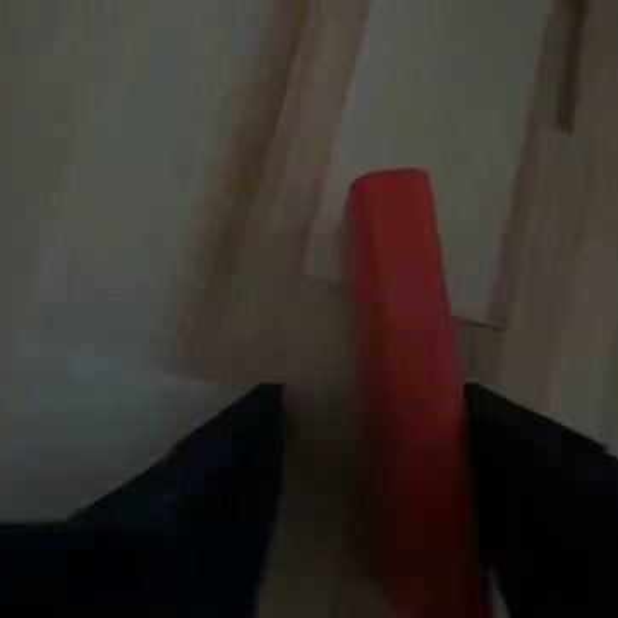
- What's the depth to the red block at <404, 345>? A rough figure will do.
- about 9 centimeters
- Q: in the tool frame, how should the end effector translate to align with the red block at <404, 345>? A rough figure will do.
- 0 centimeters right; 2 centimeters up
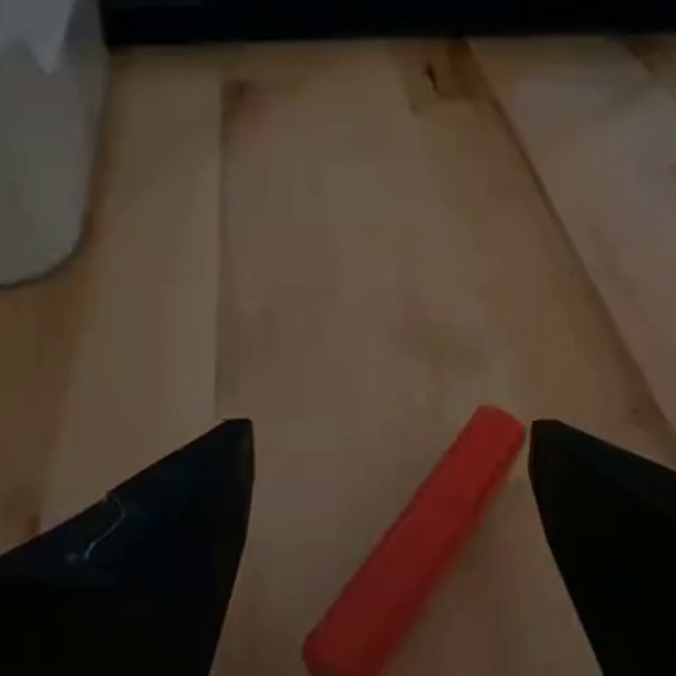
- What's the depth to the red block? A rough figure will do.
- about 14 centimeters
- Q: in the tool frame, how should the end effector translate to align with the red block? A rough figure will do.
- 1 centimeter right; 4 centimeters down
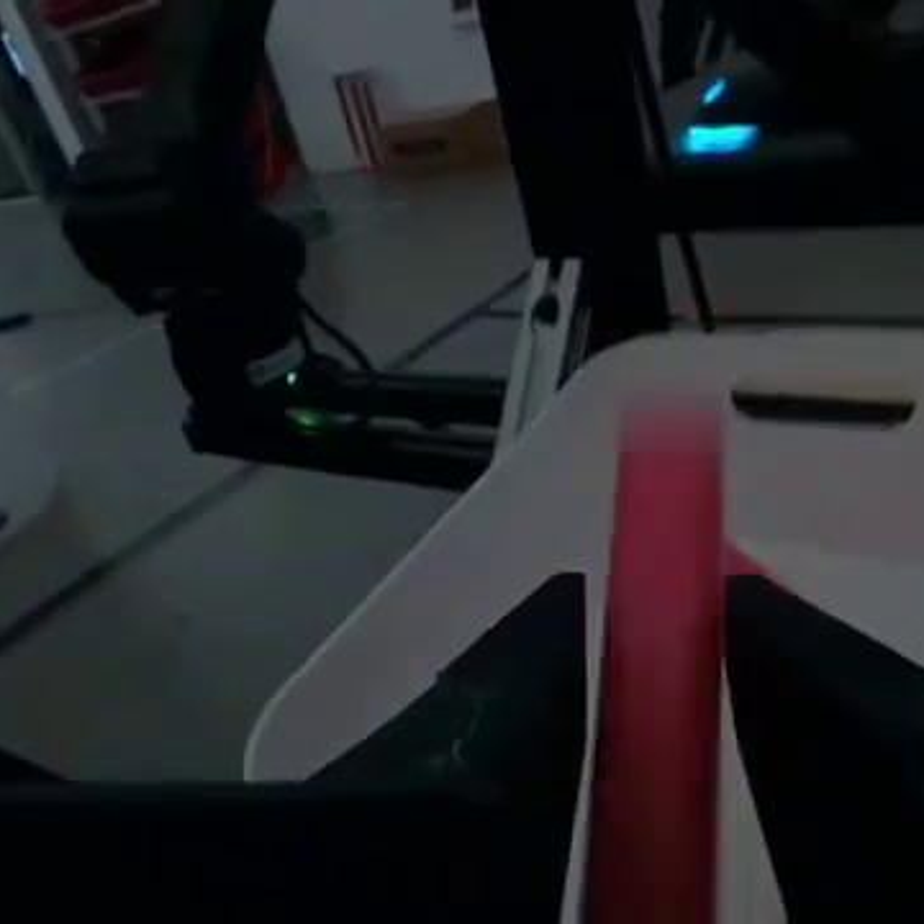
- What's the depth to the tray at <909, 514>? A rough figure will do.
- about 25 centimeters
